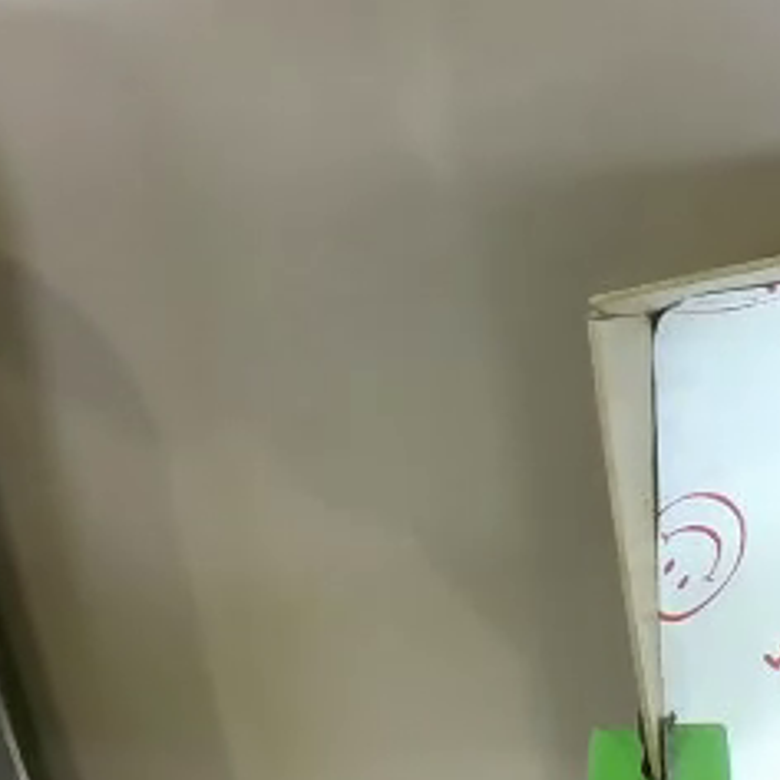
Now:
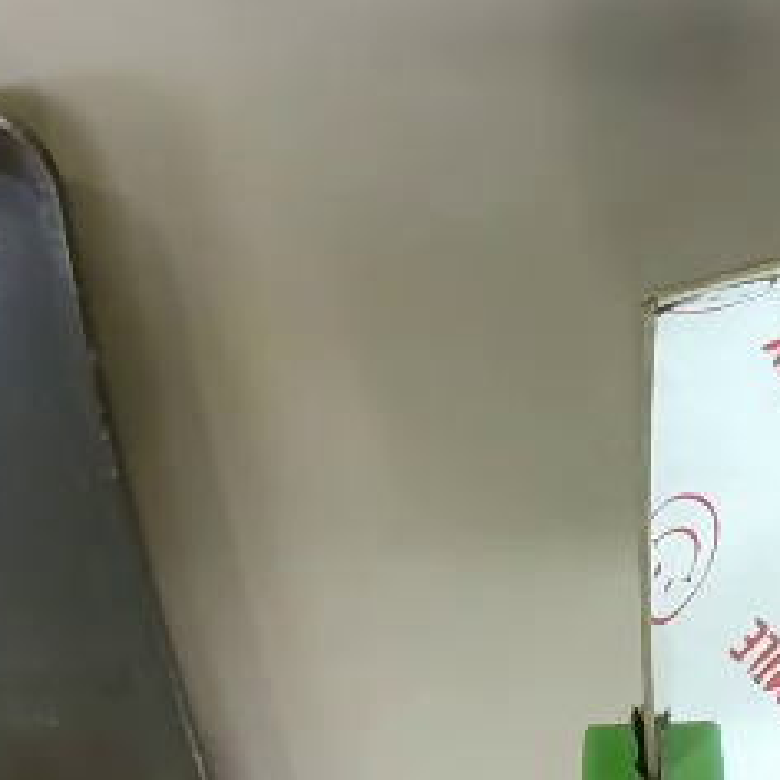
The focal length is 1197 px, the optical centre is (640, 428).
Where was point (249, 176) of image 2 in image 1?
[333, 250]
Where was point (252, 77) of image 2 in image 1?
[355, 29]
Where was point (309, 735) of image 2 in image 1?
out of view
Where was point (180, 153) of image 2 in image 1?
[179, 188]
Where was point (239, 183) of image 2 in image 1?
[309, 263]
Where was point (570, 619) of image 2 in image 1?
out of view
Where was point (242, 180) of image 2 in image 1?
[317, 256]
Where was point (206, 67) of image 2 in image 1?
[249, 0]
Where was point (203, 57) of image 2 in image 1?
out of view
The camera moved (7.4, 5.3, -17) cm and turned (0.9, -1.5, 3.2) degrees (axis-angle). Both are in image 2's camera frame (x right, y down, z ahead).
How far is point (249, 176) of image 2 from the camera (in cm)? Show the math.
In image 1: (333, 250)
Lens distortion: too large to triangulate
Depth ≈ 31.8 cm
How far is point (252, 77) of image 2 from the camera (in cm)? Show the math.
In image 1: (355, 29)
Lens distortion: too large to triangulate
Depth ≈ 30.9 cm
